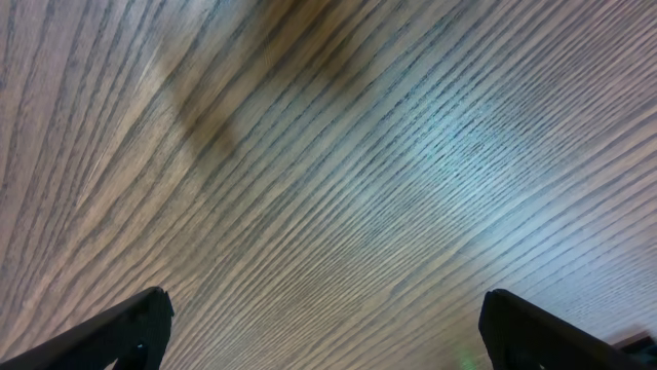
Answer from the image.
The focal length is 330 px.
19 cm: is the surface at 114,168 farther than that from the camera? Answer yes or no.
no
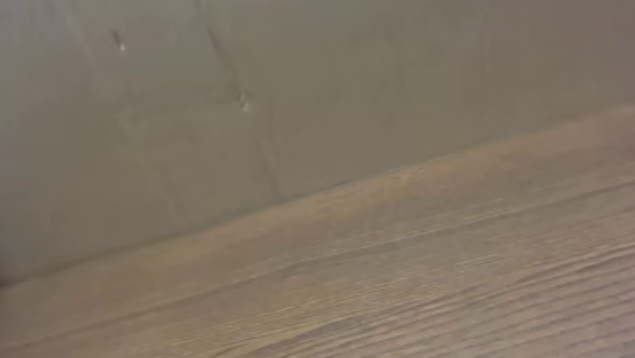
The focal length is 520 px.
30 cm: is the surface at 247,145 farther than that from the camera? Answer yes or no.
yes
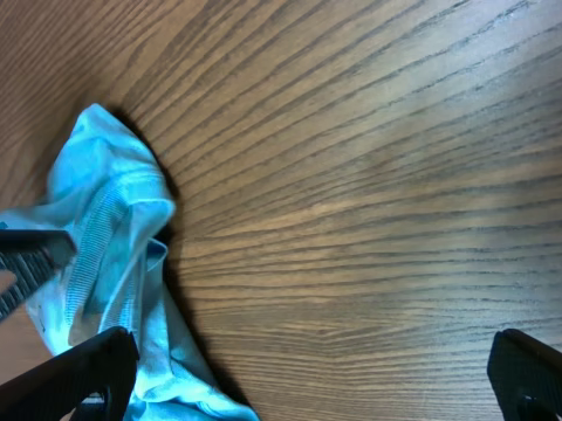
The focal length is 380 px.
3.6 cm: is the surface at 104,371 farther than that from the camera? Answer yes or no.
yes
